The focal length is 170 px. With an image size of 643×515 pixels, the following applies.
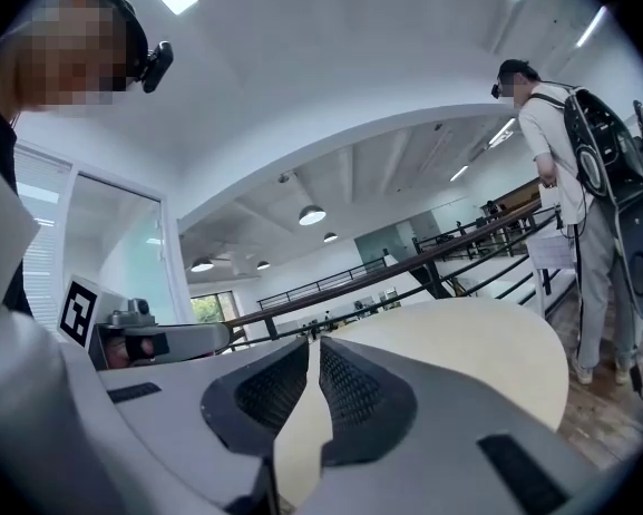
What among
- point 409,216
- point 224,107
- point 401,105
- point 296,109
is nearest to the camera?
point 401,105

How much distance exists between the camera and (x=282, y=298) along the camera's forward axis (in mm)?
6614

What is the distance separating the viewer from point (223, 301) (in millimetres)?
5579

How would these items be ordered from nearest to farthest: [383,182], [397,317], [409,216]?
[397,317], [383,182], [409,216]

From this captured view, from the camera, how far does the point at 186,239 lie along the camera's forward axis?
3.667m

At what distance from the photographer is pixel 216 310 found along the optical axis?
17.606ft

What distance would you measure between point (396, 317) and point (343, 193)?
5.062 metres

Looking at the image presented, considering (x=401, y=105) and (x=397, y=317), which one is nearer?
(x=397, y=317)

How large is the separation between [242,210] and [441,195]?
7303 mm

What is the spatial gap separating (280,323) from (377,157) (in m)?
6.707

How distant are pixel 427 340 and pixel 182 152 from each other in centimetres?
282.5

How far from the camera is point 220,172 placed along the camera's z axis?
1338 mm

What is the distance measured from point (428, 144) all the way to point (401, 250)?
3908 mm

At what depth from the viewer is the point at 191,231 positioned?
3.568 metres

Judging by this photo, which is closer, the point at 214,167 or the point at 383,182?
the point at 214,167

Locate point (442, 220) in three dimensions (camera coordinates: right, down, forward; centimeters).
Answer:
(487.6, -144.9, 584.5)

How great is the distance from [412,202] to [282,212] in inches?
198.39

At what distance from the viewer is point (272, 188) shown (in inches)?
141.79

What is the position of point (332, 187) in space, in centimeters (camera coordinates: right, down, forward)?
(33.8, -205.9, 473.6)

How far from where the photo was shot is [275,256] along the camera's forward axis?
6.586 meters

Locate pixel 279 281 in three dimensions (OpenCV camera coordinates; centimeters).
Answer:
(-169.1, 97.0, 659.0)

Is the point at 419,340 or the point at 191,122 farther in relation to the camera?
the point at 191,122

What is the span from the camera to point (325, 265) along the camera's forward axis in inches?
253.16
